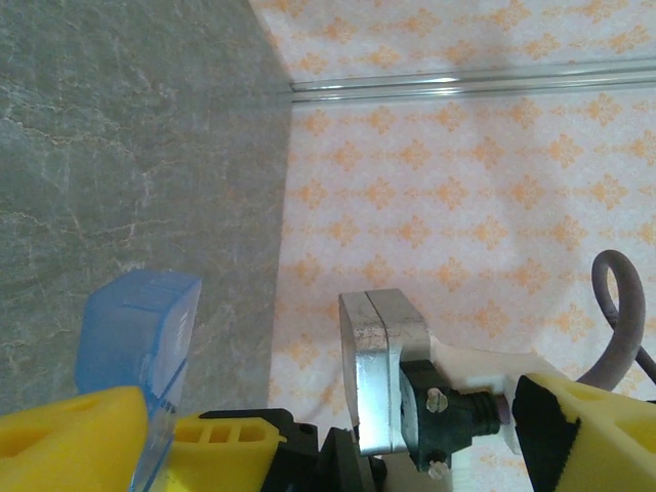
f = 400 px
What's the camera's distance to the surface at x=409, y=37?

25.0 in.

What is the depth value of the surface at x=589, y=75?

26.2 in.

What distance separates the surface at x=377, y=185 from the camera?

28.4 in.

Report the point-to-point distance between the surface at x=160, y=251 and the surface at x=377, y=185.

18.0 in.

